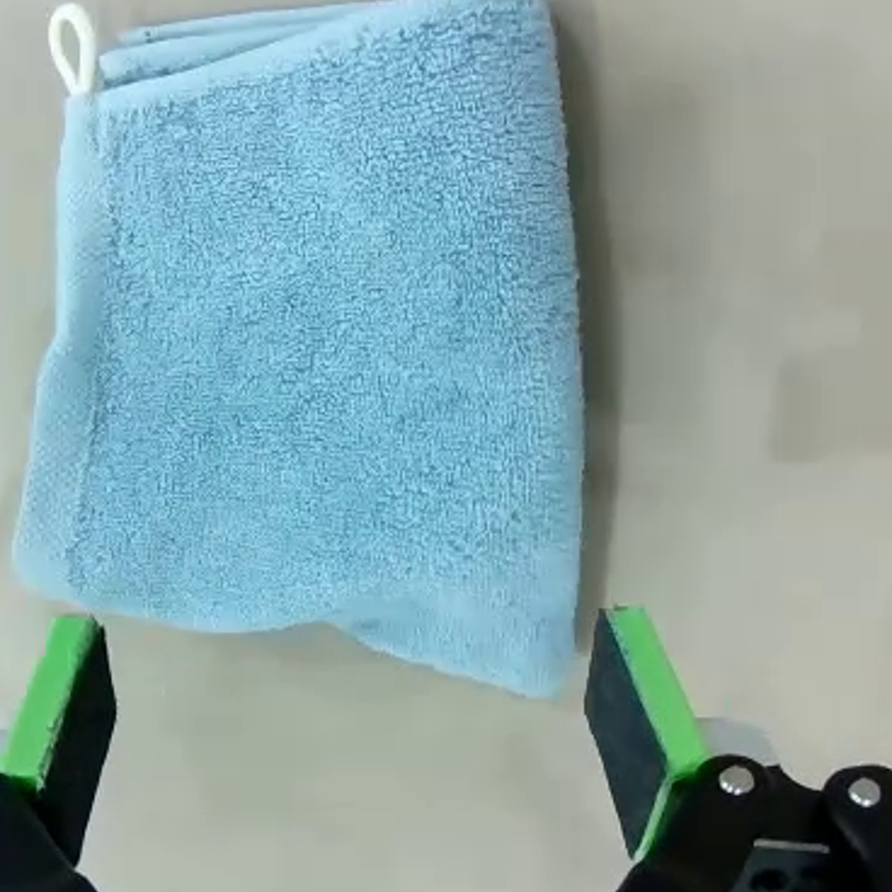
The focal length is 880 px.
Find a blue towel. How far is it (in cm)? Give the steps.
Location: (309, 415)
Edge pixels: (293, 625), (322, 10)
Size in pixels = √((322 - 293)² + (625 - 10)²) = 616 px
Actual size ≈ 17.6 cm
Depth = focal length · actual size / size in pixels = 880 · 17.6 / 616 = 25.1 cm
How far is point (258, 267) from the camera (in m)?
0.245
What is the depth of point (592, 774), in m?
0.227
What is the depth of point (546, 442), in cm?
19.9
